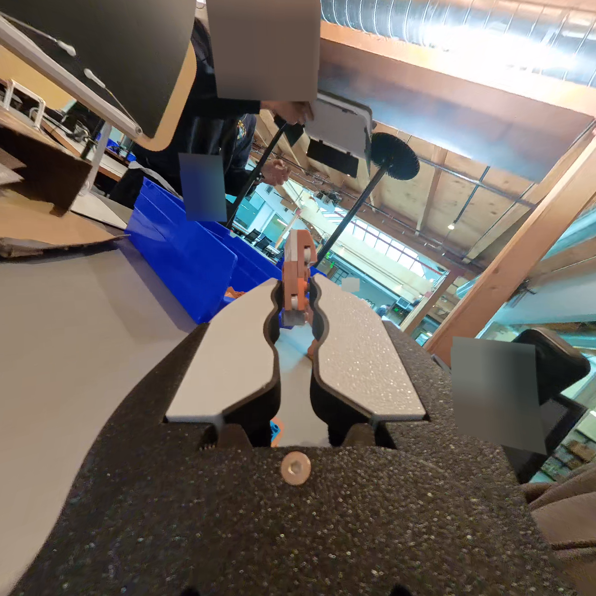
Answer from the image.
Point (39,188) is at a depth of 33.6cm.
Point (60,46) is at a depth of 35.5cm.
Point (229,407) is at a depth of 6.5cm.
